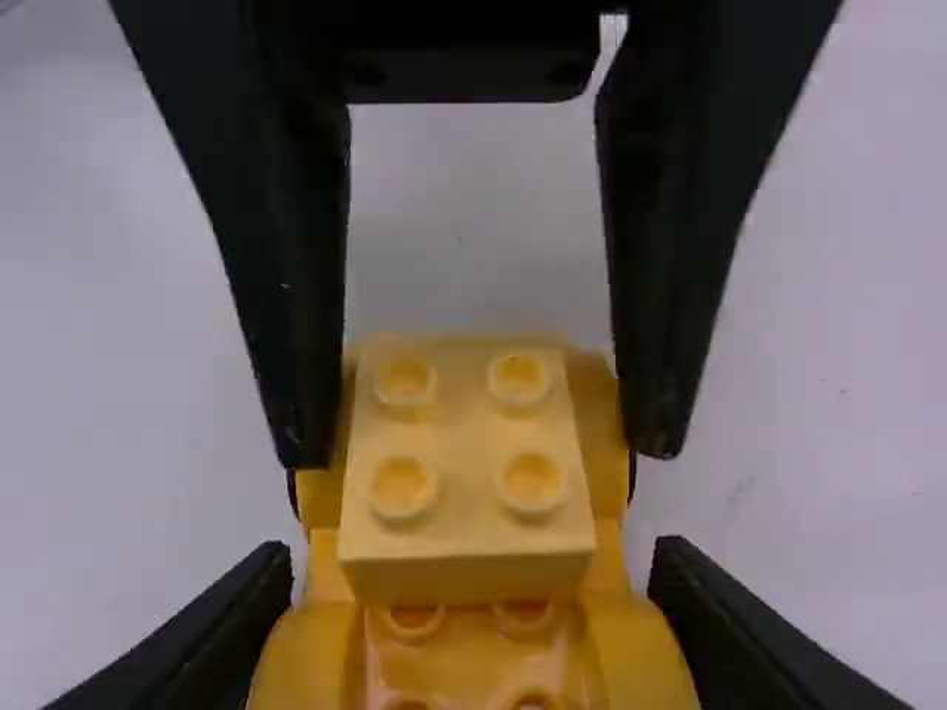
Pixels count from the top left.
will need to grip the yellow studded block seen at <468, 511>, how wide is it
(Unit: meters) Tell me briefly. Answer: Just about 0.032 meters.
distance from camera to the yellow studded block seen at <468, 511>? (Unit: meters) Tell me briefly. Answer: It's 0.076 meters away.
